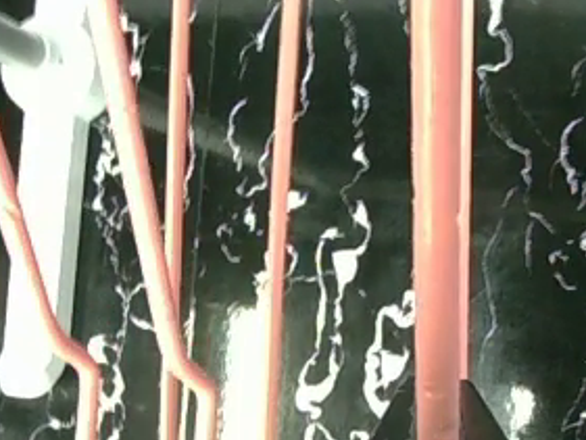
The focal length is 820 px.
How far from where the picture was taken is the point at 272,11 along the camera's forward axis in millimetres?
488

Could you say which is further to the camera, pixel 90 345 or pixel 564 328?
pixel 90 345

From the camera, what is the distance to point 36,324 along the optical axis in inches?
19.37

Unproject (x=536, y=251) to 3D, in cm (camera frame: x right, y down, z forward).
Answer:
(13.1, 1.6, 42.8)

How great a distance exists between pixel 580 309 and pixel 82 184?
0.297m

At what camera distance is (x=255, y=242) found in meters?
0.479

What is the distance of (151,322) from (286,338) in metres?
0.082

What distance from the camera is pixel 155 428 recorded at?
1.601 feet

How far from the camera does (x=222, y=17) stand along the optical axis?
49.8 cm

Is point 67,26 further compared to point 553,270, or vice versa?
point 67,26

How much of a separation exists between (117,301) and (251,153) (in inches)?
4.63

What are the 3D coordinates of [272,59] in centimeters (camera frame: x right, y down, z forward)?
(-1.0, -9.1, 48.5)

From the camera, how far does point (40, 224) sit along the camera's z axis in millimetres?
498

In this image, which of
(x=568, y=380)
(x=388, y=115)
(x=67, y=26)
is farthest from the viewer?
(x=67, y=26)

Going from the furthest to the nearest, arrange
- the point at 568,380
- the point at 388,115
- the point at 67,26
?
the point at 67,26 > the point at 388,115 > the point at 568,380

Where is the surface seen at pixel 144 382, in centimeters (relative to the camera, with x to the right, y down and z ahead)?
(-8.5, 9.5, 49.2)

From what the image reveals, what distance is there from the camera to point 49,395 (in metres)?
0.511

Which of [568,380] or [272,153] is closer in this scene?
[568,380]

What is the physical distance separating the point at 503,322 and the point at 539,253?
42 millimetres

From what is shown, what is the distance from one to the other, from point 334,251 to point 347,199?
1.18 inches

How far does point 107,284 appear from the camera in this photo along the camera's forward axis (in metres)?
0.505

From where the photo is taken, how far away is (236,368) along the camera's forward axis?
47.6 cm

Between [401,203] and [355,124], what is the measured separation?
5.2 centimetres
